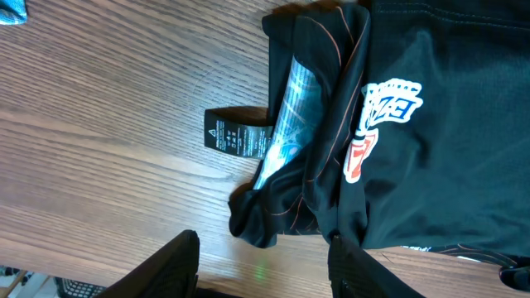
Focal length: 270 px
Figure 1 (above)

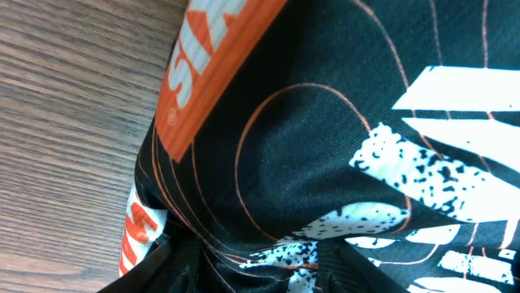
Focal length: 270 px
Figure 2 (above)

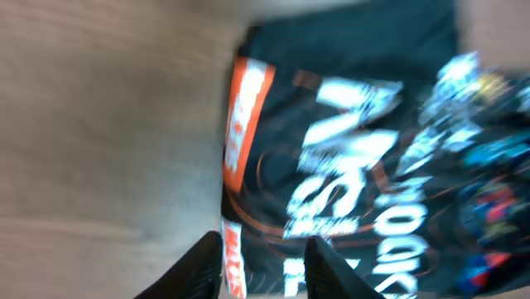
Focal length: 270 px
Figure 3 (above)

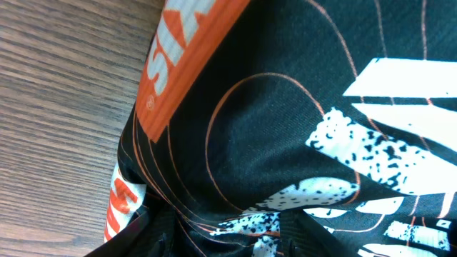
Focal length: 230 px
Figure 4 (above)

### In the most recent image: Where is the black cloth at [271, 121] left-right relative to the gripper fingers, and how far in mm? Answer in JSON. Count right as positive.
{"right_mm": 12}

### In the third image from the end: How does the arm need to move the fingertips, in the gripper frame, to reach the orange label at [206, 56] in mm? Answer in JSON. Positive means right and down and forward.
{"right_mm": -10, "down_mm": -65, "forward_mm": -12}

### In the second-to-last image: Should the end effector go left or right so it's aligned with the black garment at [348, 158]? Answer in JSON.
{"estimate": "right"}

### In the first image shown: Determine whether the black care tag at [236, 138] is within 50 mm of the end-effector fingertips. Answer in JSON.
{"estimate": false}

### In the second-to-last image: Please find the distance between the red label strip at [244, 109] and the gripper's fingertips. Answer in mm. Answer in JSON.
{"estimate_mm": 85}

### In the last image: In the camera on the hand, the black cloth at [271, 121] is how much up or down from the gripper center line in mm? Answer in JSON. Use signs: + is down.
{"down_mm": -48}

